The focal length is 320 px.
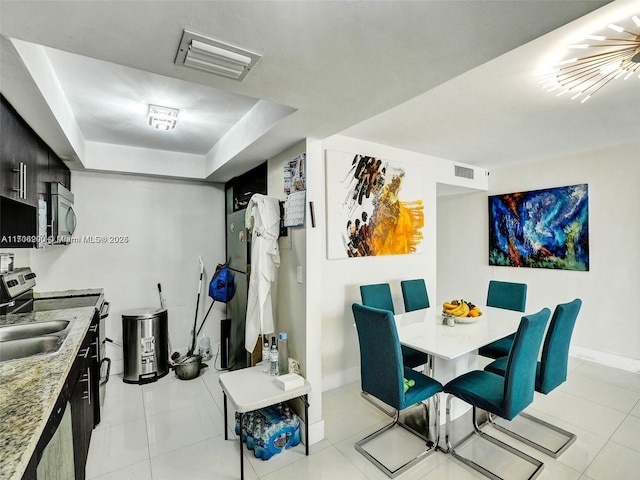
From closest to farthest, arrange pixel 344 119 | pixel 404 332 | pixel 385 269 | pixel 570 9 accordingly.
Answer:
pixel 570 9 < pixel 344 119 < pixel 404 332 < pixel 385 269

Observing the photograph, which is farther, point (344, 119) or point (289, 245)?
point (289, 245)

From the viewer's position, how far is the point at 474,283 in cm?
502

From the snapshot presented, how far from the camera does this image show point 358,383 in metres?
3.33

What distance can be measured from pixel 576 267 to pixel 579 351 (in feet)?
3.36

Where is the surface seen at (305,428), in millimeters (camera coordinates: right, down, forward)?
(-100, 1296, 2215)

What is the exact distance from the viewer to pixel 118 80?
203cm

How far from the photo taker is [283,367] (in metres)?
2.55

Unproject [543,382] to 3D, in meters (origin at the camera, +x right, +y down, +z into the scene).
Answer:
(1.50, 0.96, 2.17)

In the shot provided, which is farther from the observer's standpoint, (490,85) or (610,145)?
(610,145)

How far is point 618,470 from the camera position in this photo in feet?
6.60

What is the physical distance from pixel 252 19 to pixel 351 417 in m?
2.77

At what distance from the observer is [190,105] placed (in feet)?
7.95

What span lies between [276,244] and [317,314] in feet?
2.20

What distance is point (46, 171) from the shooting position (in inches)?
95.2

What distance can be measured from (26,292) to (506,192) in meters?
5.53

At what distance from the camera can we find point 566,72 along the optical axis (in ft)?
6.65

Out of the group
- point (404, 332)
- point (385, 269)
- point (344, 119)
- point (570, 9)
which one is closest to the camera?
point (570, 9)

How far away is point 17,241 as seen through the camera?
2148 mm

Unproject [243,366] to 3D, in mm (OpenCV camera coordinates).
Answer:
(-810, 1339, 3410)

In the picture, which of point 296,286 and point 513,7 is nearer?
point 513,7

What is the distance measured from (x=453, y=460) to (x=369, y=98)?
2333 mm

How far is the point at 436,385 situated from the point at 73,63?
9.71 ft
